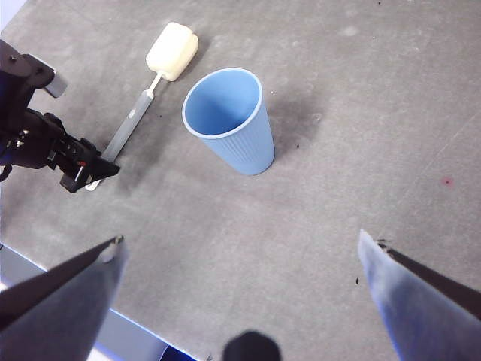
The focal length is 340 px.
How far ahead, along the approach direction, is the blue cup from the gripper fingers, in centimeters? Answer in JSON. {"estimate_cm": 27.1}
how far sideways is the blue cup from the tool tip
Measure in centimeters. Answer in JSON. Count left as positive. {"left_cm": 2.4}
